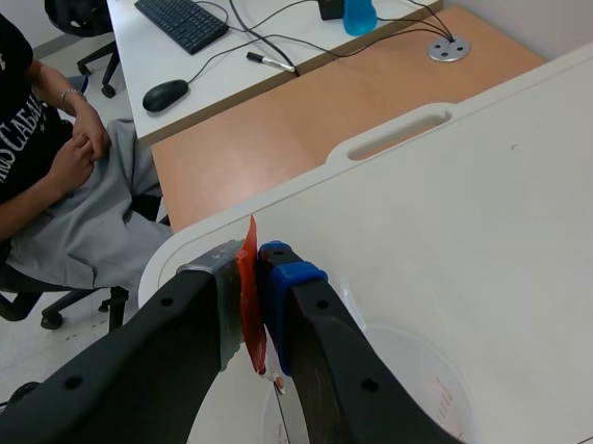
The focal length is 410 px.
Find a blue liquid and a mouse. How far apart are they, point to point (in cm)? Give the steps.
Blue liquid: at (360, 20), depth ≈ 83.3 cm
Mouse: at (169, 93), depth ≈ 85.6 cm
Gap in the image plane ≈ 42.6 cm
Depth gap = 85.6 - 83.3 = 2.3 cm
Straight-line distance = √(gap in the image plane² + depth gap²) = √(42.6² + 2.3²) = 42.7 cm
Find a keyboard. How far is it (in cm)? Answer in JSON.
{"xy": [182, 20], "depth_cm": 102.7}
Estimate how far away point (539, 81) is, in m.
0.373
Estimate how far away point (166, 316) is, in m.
0.084
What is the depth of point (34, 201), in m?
0.883
